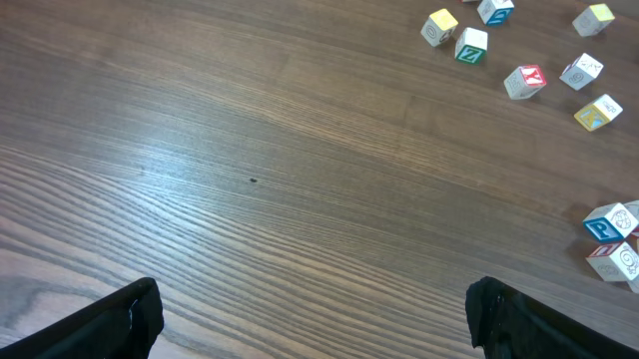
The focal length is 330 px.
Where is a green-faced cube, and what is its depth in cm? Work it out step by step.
Position in the image: (471, 48)
Edges: (457, 42), (486, 50)
Span in the image = √((486 − 457)² + (50 − 42)²) = 30 px
True span ≈ 3.8 cm
Distance = focal length × true span / span in the image = 330 × 3.8 / 30 = 41.8 cm
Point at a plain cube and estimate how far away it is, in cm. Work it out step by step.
Position in the image: (582, 71)
Edges: (571, 64), (593, 80)
Span in the image = √((593 − 571)² + (80 − 64)²) = 27 px
True span ≈ 3.4 cm
Distance = focal length × true span / span in the image = 330 × 3.4 / 27 = 41.6 cm
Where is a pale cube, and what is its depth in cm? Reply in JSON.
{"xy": [595, 18], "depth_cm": 46.5}
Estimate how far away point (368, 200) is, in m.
0.358
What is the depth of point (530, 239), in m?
0.363
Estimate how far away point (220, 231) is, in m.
0.328
